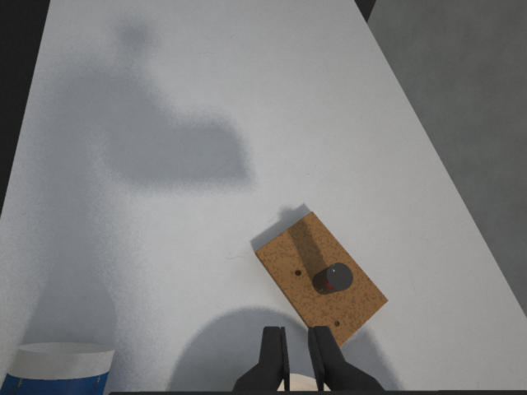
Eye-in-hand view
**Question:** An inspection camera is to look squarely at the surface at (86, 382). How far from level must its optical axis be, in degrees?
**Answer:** 29

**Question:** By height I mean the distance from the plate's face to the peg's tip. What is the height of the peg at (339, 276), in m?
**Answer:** 0.05

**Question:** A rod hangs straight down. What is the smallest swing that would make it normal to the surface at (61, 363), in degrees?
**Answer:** 25

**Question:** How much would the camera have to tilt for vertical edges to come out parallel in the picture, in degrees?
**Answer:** 65

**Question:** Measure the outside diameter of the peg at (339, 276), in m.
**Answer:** 0.02

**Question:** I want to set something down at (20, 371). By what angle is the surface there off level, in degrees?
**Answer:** 19

